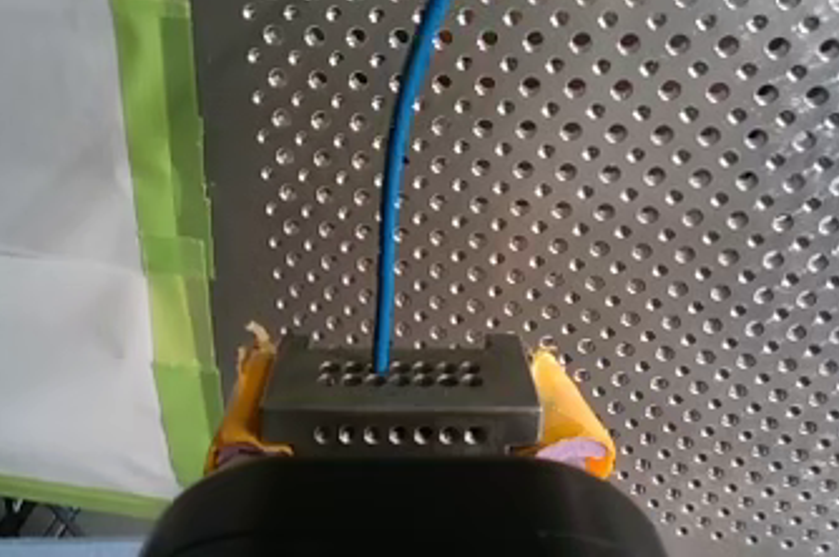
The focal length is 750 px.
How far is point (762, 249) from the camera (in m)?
0.36
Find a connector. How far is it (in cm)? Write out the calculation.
Location: (400, 395)
Endpoints: (265, 393), (533, 393)
Apparent size = 533 - 265 = 268 px
Physical size ≈ 4.1 cm
Distance = focal length × physical size / apparent size = 750 × 4.1 / 268 = 11.5 cm
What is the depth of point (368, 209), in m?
0.39
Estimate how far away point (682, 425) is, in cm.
42.4
